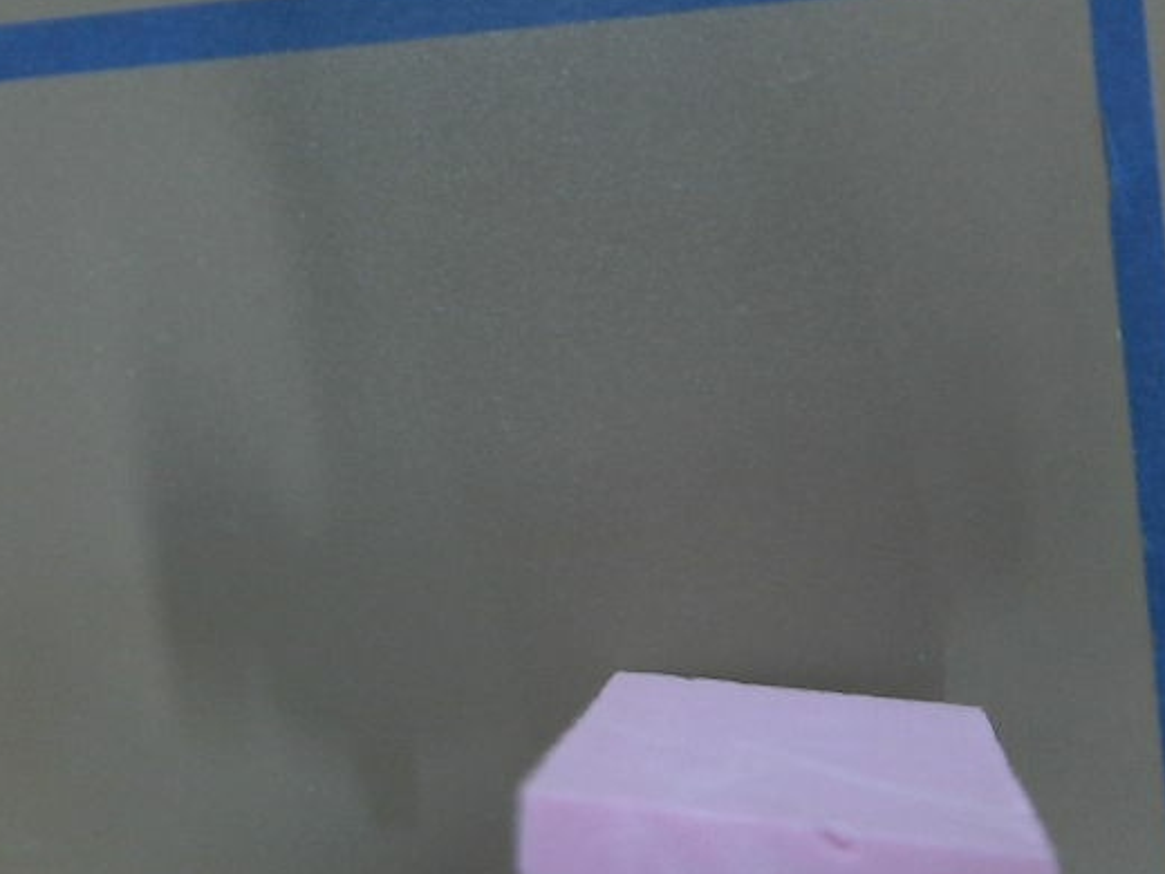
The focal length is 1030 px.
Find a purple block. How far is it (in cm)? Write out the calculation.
Position in the image: (711, 816)
Endpoints: (520, 812), (1033, 812)
Size in pixels = 1033 - 520 = 513 px
Real size: about 6.4 cm
Depth = focal length * real size / size in pixels = 1030 * 6.4 / 513 = 12.8 cm
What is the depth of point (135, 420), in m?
0.184
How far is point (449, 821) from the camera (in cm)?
18.7
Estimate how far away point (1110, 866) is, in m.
0.189
